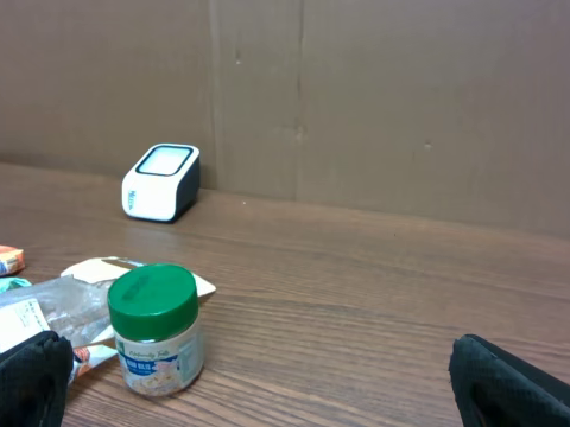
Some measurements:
What's the camera depth reading for the point at (x=435, y=127) in meters? 0.555m.
If you stretched a string from the point at (x=429, y=146) straight to the point at (x=48, y=227), how long would it be in meters? 0.571m.
Depth check: is the point at (x=557, y=72) in front of the point at (x=144, y=40) from the camera's point of view? Answer yes or no. Yes.
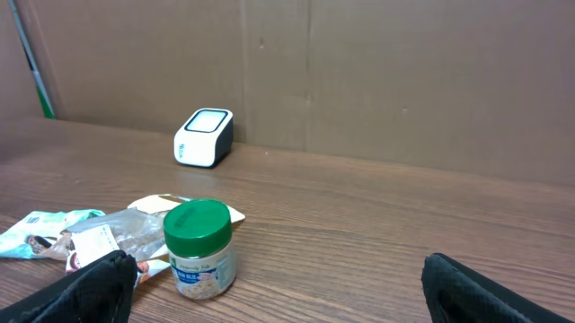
What's the camera depth reading for the point at (x=109, y=65) in meters? 0.763m.
If you stretched a string from the point at (x=210, y=302) straight to the point at (x=509, y=189), how long would it be in meters? 0.525m.
Depth check: is the point at (x=498, y=223) in front of the point at (x=509, y=189) from the camera's point of view? Answer yes or no. Yes.
